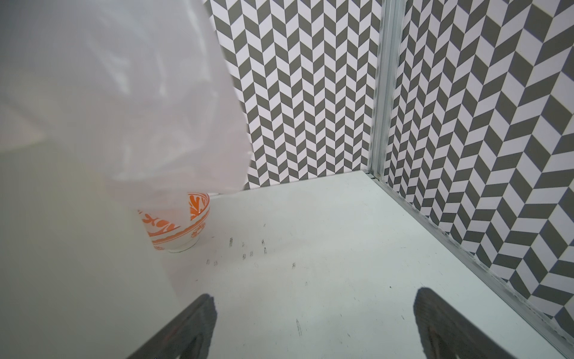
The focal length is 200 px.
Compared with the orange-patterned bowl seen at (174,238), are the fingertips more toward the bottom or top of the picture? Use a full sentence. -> The fingertips are closer to the bottom edge than the orange-patterned bowl seen at (174,238).
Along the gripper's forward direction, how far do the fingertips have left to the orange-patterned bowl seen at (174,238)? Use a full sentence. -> Projected onto the approach axis, the distance from the fingertips to the orange-patterned bowl seen at (174,238) comes to 16.0 cm.
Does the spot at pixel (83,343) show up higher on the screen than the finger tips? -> No.
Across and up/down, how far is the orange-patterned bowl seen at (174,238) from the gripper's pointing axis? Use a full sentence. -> The sideways and vertical offset from the gripper's axis to the orange-patterned bowl seen at (174,238) is 18.5 cm left and 9.9 cm down.
